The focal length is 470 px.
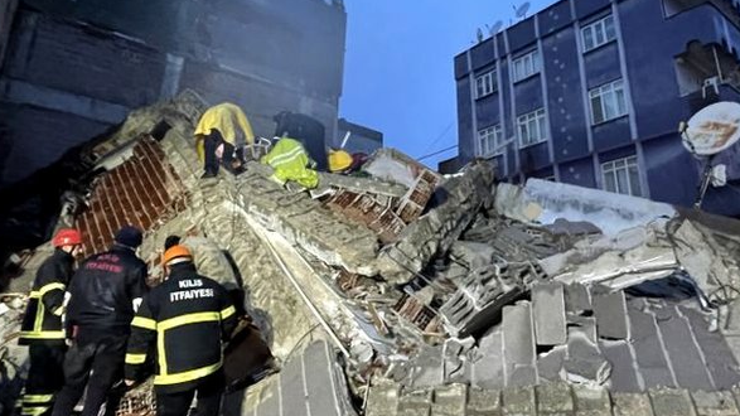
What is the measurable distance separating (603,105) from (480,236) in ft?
39.9

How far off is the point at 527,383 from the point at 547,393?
9.2 inches

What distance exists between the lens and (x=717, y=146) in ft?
26.5

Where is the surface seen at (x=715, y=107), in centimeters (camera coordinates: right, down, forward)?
(648, -188, 812)

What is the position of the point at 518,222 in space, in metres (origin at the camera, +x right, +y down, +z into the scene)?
(2.63, 0.25, 7.98)

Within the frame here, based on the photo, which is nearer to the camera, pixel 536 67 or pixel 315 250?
pixel 315 250

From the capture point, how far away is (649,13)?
14.5 meters

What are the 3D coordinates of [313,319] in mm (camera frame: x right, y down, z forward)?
(-447, 930, 4033)

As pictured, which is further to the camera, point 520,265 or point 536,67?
point 536,67

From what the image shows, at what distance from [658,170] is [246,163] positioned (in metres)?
12.4

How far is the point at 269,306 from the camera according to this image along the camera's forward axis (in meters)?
4.56

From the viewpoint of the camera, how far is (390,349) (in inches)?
142

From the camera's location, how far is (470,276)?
161 inches

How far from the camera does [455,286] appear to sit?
173 inches

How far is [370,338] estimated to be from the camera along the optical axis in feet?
12.0

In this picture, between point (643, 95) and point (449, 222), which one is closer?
point (449, 222)

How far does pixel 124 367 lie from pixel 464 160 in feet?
55.8

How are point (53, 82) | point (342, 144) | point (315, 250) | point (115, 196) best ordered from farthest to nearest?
1. point (342, 144)
2. point (53, 82)
3. point (115, 196)
4. point (315, 250)

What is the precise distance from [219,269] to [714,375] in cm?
443

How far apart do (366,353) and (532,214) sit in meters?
7.10

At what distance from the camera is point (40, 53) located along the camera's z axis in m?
13.6

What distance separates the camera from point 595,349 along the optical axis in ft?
10.5

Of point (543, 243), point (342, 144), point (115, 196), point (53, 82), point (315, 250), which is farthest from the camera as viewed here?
point (342, 144)
